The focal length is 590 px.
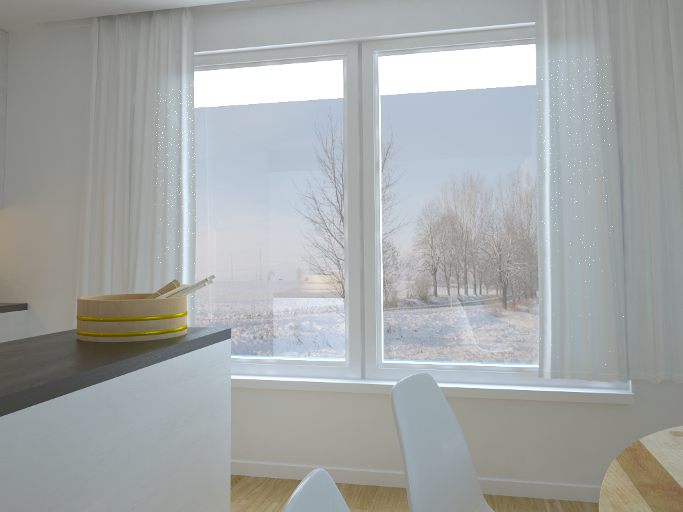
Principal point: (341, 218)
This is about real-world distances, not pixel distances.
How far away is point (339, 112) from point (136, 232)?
1.38 meters

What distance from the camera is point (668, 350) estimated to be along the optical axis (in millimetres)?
2804

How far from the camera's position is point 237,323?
3.49 metres

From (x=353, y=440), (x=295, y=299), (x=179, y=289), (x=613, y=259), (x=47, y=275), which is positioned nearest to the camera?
(x=179, y=289)

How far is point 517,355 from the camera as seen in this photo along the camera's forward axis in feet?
10.3

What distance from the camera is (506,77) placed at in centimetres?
324

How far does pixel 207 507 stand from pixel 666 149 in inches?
103

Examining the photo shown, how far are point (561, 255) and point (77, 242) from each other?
283cm

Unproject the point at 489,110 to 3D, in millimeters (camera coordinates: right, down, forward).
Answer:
(814, -597, 3251)

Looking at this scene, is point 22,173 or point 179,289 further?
point 22,173

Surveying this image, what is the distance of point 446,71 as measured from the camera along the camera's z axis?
3316 mm

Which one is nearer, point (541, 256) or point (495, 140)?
point (541, 256)

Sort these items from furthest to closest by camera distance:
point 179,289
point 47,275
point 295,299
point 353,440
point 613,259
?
1. point 47,275
2. point 295,299
3. point 353,440
4. point 613,259
5. point 179,289

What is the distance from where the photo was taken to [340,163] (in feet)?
11.2

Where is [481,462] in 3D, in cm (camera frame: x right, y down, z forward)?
(72, 126, 306)

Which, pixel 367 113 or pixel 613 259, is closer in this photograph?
pixel 613 259

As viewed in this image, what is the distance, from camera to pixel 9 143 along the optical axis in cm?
380

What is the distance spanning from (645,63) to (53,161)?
3454 millimetres

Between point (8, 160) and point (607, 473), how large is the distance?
3807mm

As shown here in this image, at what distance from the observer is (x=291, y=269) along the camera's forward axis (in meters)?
3.44

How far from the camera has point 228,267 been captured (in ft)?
11.6

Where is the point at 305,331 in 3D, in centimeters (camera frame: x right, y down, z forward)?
(-21, 65, 340)

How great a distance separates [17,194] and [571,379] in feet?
11.3
